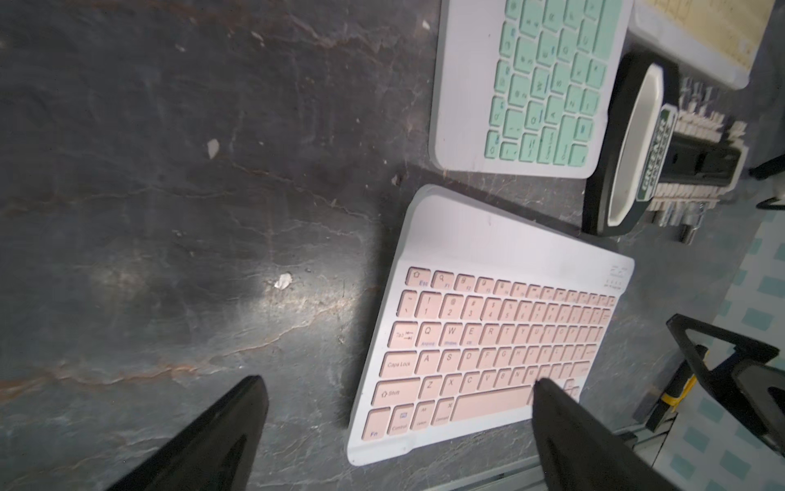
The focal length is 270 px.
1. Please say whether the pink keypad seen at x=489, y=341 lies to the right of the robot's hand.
Yep
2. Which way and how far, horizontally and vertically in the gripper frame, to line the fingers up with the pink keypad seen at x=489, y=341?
The gripper should go 0.067 m to the right and 0.062 m down.
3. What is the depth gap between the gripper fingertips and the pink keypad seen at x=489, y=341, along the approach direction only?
0.082 m in the pointing direction.
